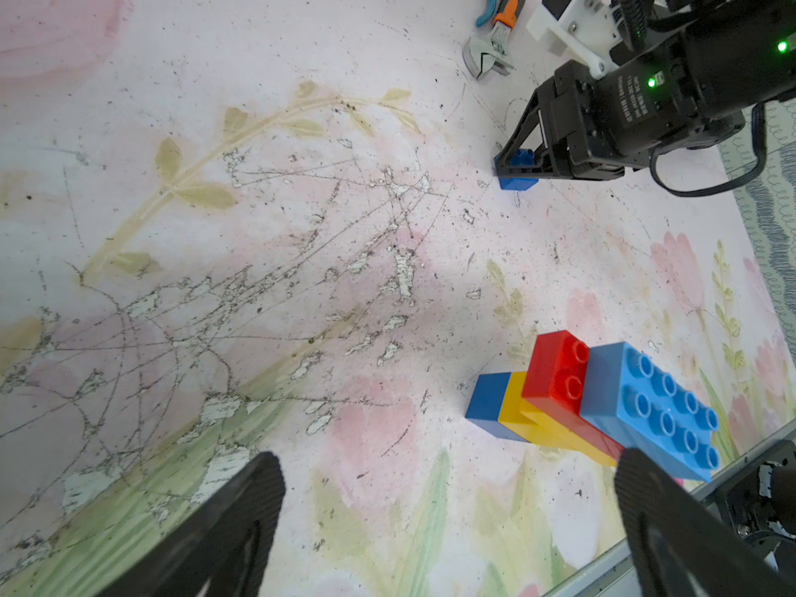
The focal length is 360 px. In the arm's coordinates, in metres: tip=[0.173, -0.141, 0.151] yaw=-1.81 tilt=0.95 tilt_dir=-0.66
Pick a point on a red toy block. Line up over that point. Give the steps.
Red toy block: pixel (555, 382)
Going straight down, the gripper lands at: (329, 441)
Gap right in the picture ≈ 0.070 m
Gap up in the picture ≈ 0.026 m
Picture right, in the arm's axes = (cos(yaw), sin(yaw)) = (cos(-1.81), sin(-1.81)) = (-0.237, -0.972)
Picture up, in the arm's axes = (-sin(yaw), cos(yaw)) = (0.972, -0.237)
Move = gap right · picture right + gap up · picture up = 0.070 · (-0.237, -0.972) + 0.026 · (0.972, -0.237) = (0.009, -0.074) m
New position = tip + move = (0.173, -0.141) + (0.009, -0.074) = (0.182, -0.215) m
Distance to move = √(0.009² + (-0.074)²) = 0.075 m
Already lined up (within 0.02 m)? 0.075 ≥ 0.02, so no
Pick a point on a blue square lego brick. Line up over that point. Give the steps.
Blue square lego brick: pixel (636, 404)
Going straight down, the gripper lands at: (329, 441)
Gap right in the picture ≈ 0.089 m
Gap up in the picture ≈ 0.016 m
Picture right, in the arm's axes = (cos(yaw), sin(yaw)) = (cos(-1.81), sin(-1.81)) = (-0.237, -0.972)
Picture up, in the arm's axes = (-sin(yaw), cos(yaw)) = (0.972, -0.237)
Move = gap right · picture right + gap up · picture up = 0.089 · (-0.237, -0.972) + 0.016 · (0.972, -0.237) = (-0.006, -0.090) m
New position = tip + move = (0.173, -0.141) + (-0.006, -0.090) = (0.167, -0.231) m
Distance to move = √((-0.006)² + (-0.090)²) = 0.090 m
Already lined up (within 0.02 m)? 0.090 ≥ 0.02, so no
